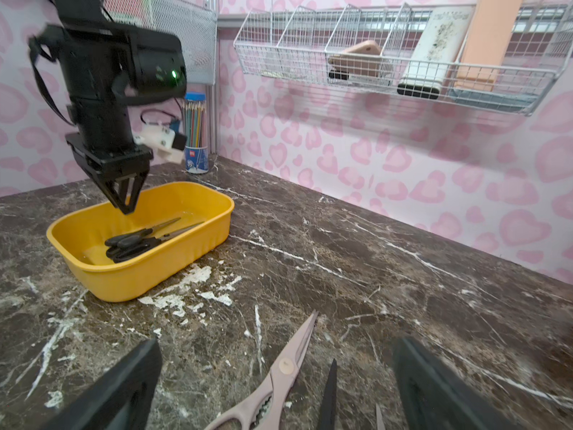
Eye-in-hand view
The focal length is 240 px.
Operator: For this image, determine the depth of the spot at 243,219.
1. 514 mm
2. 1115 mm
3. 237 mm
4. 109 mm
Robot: 1. 514 mm
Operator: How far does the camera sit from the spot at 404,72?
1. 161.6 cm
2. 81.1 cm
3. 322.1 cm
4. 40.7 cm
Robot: 4. 40.7 cm
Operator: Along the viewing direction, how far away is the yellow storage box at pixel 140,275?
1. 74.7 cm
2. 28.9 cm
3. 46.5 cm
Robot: 2. 28.9 cm
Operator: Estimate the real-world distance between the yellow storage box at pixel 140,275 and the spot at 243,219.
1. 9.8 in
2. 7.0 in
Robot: 1. 9.8 in
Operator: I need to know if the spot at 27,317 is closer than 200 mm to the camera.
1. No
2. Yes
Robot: 1. No
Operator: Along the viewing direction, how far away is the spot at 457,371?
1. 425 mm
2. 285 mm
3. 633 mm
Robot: 2. 285 mm
